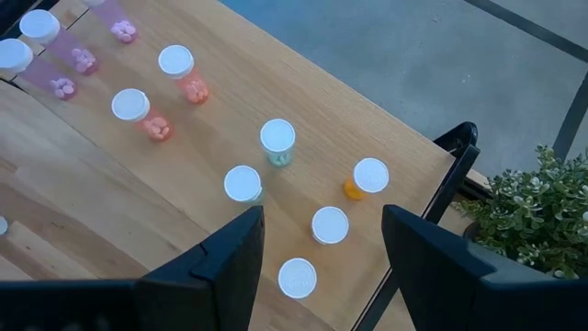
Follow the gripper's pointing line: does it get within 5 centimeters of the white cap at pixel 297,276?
No.
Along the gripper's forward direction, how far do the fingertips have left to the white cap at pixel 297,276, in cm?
Approx. 6.9 centimeters.
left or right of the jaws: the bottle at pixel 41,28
Left.
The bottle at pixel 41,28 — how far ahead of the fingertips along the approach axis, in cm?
Approx. 16.7 centimeters.
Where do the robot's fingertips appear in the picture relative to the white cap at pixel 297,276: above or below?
Above.
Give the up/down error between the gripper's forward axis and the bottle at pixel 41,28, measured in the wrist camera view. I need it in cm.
Up 7.6 centimeters.
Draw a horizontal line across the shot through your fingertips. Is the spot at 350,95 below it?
No.
